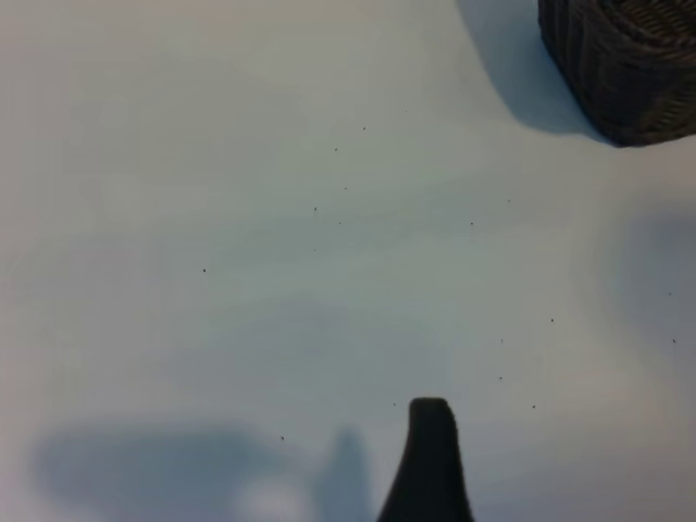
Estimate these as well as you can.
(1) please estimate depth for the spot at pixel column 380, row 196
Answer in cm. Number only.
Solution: 38.3
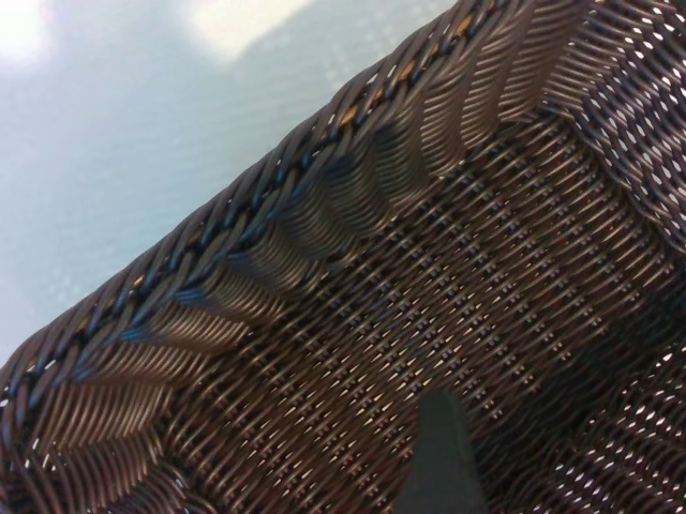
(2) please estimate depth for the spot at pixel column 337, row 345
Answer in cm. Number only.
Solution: 27.3
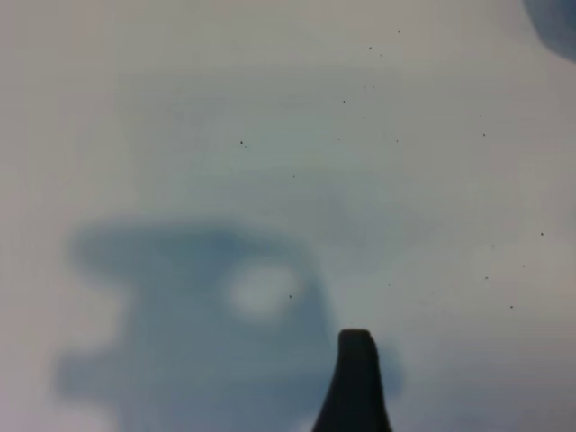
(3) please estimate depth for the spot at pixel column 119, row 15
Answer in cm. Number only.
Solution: 38.2
